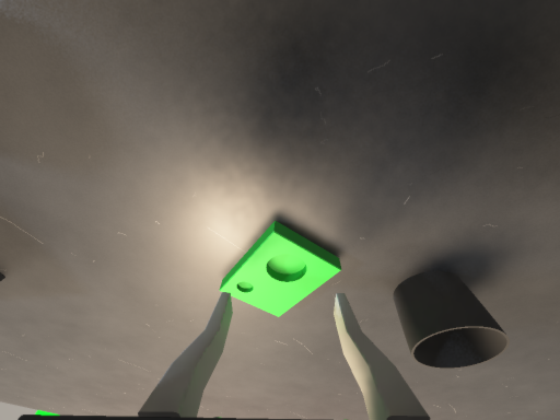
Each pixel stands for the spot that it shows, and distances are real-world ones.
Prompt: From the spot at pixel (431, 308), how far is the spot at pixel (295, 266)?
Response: 76 millimeters.

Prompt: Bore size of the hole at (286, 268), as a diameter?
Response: 24 millimeters.

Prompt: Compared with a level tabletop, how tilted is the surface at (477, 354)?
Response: 88 degrees.

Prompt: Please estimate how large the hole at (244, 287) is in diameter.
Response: 11 millimeters.

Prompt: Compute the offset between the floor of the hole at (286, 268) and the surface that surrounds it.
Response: 6 millimeters.

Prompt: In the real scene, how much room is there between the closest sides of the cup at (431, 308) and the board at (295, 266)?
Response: 46 millimeters.

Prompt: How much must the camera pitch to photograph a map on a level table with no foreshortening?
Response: 35 degrees.

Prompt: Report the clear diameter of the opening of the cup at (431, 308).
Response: 44 millimeters.

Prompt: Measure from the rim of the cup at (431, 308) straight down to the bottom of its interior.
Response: 29 millimeters.

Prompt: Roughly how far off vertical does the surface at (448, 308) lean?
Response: 3 degrees.

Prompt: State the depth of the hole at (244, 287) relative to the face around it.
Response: 3 millimeters.

